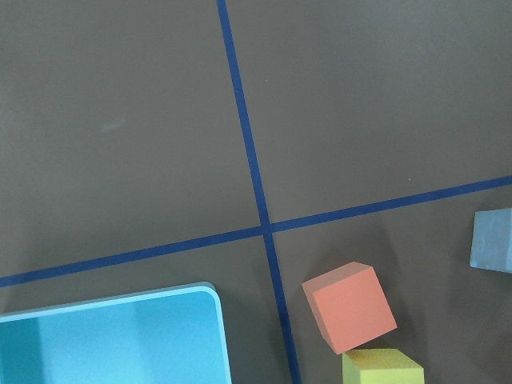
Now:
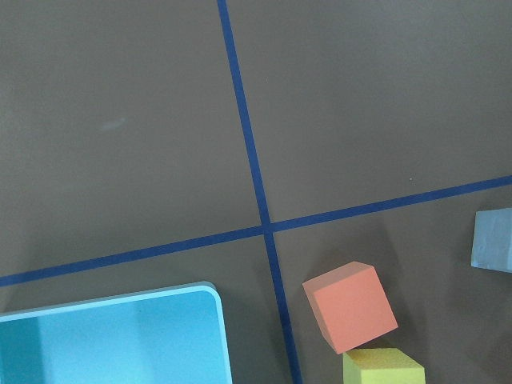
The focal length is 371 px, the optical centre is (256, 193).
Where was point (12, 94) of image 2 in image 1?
[12, 95]
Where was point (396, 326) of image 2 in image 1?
[395, 326]
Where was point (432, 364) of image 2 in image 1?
[431, 364]
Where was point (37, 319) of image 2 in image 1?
[37, 320]
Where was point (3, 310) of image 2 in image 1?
[3, 310]
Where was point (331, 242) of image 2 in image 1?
[330, 243]
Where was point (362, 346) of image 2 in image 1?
[362, 347]
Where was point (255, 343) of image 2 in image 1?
[255, 343]
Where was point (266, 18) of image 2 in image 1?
[265, 19]
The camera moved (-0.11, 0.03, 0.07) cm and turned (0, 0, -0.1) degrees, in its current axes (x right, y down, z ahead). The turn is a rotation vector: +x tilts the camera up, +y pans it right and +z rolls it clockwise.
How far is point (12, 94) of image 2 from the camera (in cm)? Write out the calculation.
In image 1: (12, 95)
Lens distortion: small
Corrected for the turn = (12, 95) rotated by (0, 0, 0.1) degrees = (12, 95)
Disparity in y = 95 - 94 = 1 px, too small to triangulate
Depth by eye ≈ 39.9 cm
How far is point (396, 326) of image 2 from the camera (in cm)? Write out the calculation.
In image 1: (395, 326)
Lens distortion: small
Corrected for the turn = (395, 326) rotated by (0, 0, 0.1) degrees = (395, 326)
Disparity in x = 395 - 396 = -1 px, too small to triangulate
Depth by eye ≈ 34.5 cm
